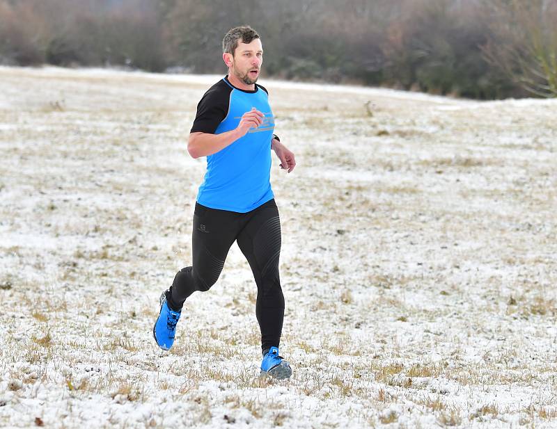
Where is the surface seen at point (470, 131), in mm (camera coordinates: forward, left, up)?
(38875, -5617, 2426)

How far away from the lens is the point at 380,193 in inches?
1097

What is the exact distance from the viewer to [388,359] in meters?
12.1

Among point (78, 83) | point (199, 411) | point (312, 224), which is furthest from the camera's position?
point (78, 83)

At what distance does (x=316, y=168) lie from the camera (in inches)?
1265

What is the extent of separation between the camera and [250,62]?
9273 mm

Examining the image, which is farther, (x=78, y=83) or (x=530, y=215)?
(x=78, y=83)

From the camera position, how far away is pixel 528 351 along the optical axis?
13.3 m

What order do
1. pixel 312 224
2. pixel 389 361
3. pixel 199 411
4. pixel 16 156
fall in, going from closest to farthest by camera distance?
pixel 199 411
pixel 389 361
pixel 312 224
pixel 16 156

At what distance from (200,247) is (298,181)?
65.4ft

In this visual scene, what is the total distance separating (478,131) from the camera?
3875 centimetres

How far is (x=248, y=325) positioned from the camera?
47.8ft

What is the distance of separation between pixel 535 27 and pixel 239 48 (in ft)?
175

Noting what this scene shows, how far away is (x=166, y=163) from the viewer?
108 feet

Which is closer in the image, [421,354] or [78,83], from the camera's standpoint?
[421,354]

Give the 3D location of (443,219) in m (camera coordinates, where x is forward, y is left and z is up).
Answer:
(24.56, -3.06, -0.09)

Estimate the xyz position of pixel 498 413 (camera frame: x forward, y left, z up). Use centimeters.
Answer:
(809, -134, -121)

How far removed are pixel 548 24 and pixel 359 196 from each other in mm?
42002

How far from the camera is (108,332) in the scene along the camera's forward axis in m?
12.8

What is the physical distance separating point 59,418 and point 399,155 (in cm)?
2755

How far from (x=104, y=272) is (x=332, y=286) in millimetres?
3135

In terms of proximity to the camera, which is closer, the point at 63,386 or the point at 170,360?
the point at 63,386

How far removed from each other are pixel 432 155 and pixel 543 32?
1408 inches
